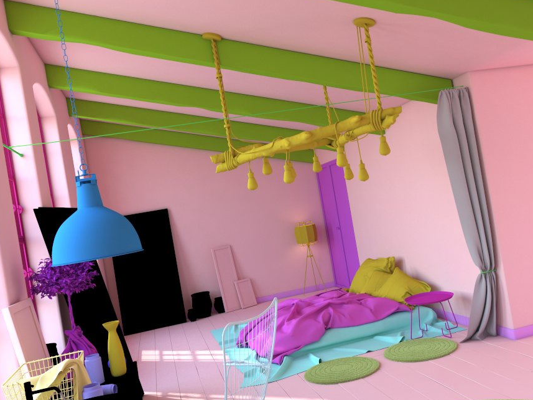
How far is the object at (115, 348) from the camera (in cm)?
399.7
